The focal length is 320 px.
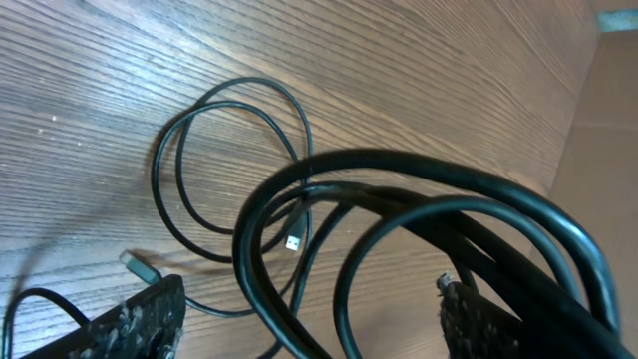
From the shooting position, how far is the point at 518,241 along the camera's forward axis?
699 millimetres

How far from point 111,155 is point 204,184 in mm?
70

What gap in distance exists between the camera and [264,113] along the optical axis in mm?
282

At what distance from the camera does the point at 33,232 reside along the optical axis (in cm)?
20.6

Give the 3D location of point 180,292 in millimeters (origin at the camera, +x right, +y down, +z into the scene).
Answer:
(-41, 33, 94)

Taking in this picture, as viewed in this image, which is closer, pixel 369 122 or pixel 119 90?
pixel 119 90

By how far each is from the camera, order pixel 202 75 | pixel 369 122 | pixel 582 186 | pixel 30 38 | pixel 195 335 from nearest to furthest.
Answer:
pixel 30 38, pixel 202 75, pixel 195 335, pixel 369 122, pixel 582 186

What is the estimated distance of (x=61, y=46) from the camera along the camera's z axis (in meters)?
0.194

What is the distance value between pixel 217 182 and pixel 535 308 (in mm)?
244

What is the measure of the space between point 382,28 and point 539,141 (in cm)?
49.9

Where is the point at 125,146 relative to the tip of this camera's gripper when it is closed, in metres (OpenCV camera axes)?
(-0.136, -0.057, 0.131)

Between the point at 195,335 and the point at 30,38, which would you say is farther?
the point at 195,335

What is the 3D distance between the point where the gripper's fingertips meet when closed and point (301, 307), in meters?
0.286

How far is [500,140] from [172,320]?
59.3 cm

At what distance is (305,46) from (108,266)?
9.45 inches

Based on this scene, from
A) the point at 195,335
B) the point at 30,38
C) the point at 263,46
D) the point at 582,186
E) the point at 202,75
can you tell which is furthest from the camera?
the point at 582,186

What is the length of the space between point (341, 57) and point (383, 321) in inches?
14.16

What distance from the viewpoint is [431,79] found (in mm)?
407

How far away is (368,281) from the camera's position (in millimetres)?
421

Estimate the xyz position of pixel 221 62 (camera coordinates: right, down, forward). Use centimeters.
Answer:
(-7.7, -9.2, 25.2)

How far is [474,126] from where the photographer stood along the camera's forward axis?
491 mm

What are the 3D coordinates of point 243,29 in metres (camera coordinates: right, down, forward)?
(-0.061, -0.120, 0.256)

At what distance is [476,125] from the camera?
0.494 metres

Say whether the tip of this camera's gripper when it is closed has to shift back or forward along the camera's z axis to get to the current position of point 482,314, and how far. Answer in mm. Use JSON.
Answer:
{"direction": "back", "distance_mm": 21}

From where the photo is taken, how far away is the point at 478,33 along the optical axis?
1.460 ft

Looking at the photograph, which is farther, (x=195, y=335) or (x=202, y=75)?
(x=195, y=335)

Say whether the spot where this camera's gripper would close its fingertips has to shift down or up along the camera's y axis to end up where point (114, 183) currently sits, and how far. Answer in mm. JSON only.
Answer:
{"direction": "up", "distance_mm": 31}
